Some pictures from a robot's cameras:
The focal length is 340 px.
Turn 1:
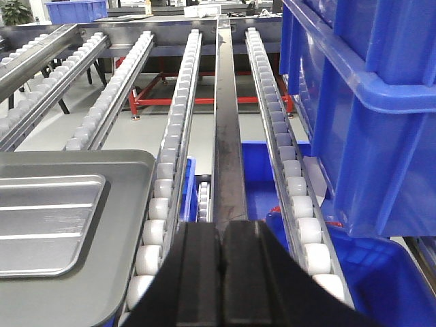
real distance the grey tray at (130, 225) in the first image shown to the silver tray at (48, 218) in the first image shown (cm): 10.5
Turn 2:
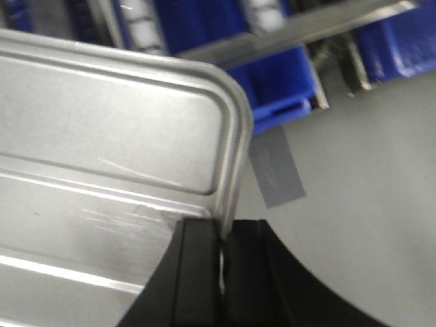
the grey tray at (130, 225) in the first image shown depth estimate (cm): 34.7
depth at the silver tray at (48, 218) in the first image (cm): 37.9
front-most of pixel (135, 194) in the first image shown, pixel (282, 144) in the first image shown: pixel (135, 194) in the first image shown
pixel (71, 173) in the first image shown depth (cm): 44.0
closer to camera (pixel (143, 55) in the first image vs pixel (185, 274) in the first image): pixel (185, 274) in the first image
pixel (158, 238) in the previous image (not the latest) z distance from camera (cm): 36.1
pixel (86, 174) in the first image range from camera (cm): 43.9
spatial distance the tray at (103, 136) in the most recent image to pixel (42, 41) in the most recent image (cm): 4.0
